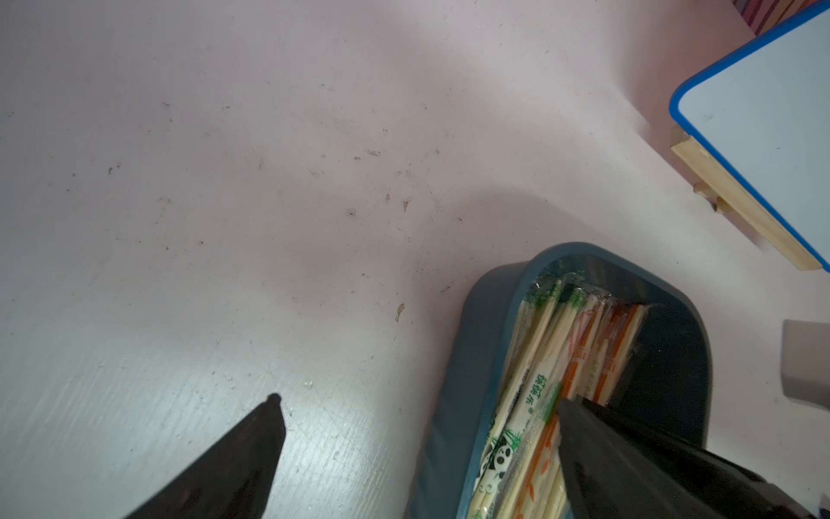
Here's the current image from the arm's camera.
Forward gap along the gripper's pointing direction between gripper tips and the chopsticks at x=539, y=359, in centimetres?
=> Roughly 8.1 centimetres ahead of the tips.
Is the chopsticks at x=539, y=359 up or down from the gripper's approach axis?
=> It's down in the gripper's frame.
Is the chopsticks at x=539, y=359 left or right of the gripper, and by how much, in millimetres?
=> Close to 82 millimetres to the right.
